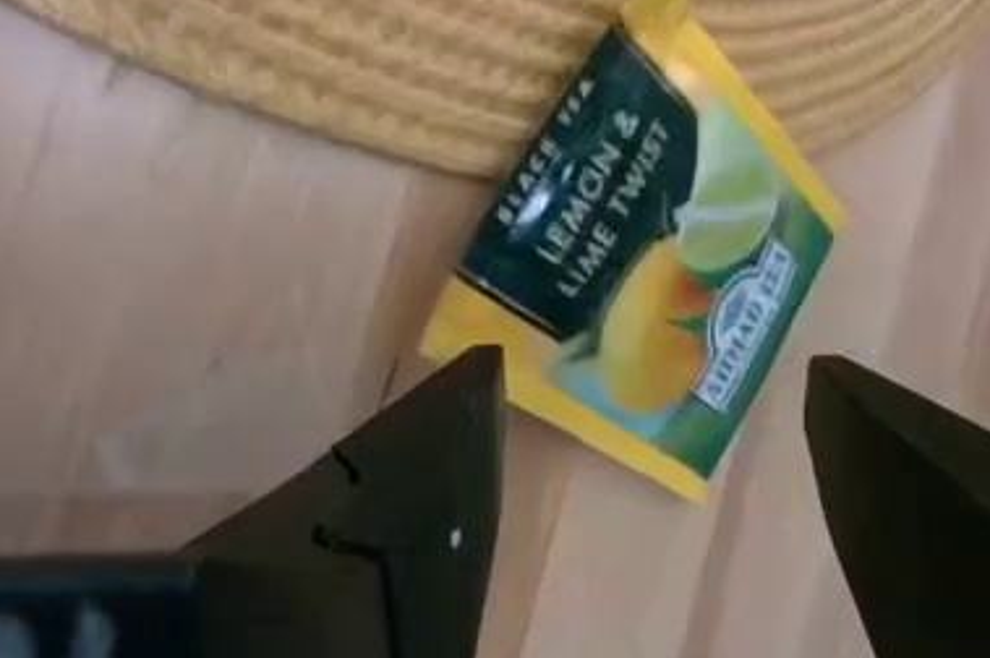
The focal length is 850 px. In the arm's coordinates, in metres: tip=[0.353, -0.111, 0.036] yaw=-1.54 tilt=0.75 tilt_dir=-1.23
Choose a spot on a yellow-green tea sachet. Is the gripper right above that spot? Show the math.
Yellow-green tea sachet: at (636, 244)
Where the gripper would land: (561, 354)
Offset right in the picture ≈ 0.012 m
Offset up in the picture ≈ 0.016 m
Picture right, in the arm's axes = (cos(yaw), sin(yaw)) = (cos(-1.54), sin(-1.54)) = (0.031, -1.000)
Picture up, in the arm's axes = (-sin(yaw), cos(yaw)) = (1.000, 0.031)
Move = offset right × picture right + offset up × picture up = 0.012 × (0.031, -1.000) + 0.016 × (1.000, 0.031) = (0.016, -0.012) m
Goal = tip + move = (0.353, -0.111) + (0.016, -0.012) = (0.369, -0.123) m
Length of the move = √(0.016² + (-0.012)²) = 0.02000 m
Lined up (within 0.02 m)? 0.02000 ≥ 0.02, so no
